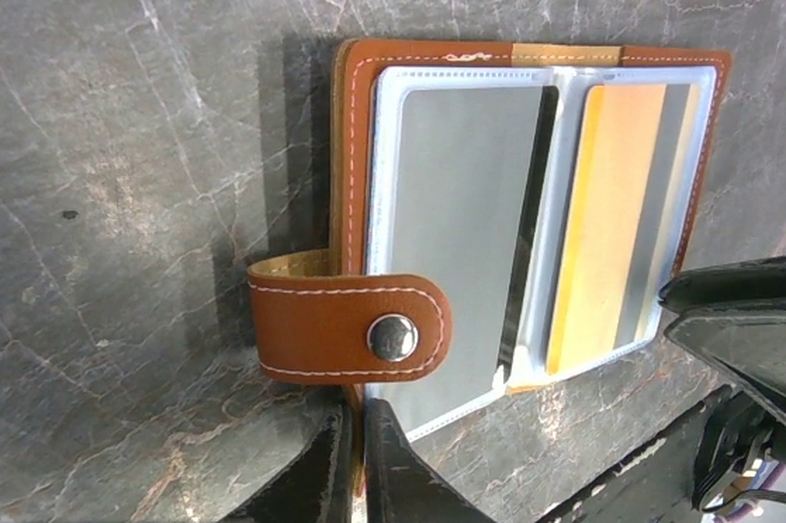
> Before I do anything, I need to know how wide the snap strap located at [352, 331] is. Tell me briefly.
Just about 22 millimeters.
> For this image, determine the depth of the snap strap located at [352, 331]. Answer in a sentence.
That's 120 millimeters.
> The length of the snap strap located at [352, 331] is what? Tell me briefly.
40 millimeters end to end.
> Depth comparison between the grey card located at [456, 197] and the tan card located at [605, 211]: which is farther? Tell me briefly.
the tan card
